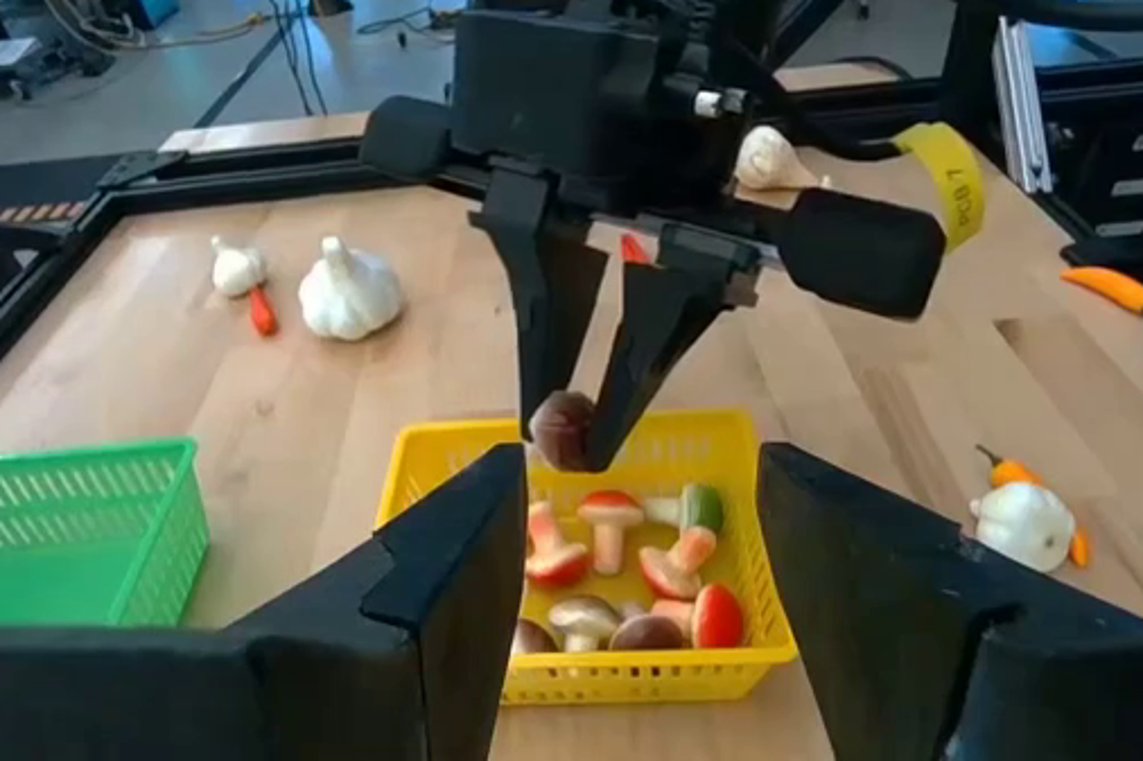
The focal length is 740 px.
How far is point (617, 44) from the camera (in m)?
0.171
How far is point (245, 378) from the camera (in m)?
0.447
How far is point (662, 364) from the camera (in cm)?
22.8
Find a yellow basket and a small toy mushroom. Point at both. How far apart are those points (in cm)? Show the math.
Yellow basket: at (690, 445), depth ≈ 31.9 cm
Small toy mushroom: at (608, 511), depth ≈ 31.7 cm
Difference in the image plane ≈ 4.5 cm
Depth difference = 31.9 - 31.7 = 0.2 cm
Distance = sqrt(difference in the image plane^2 + depth difference^2) = sqrt(4.5^2 + 0.2^2) = 4.5 cm
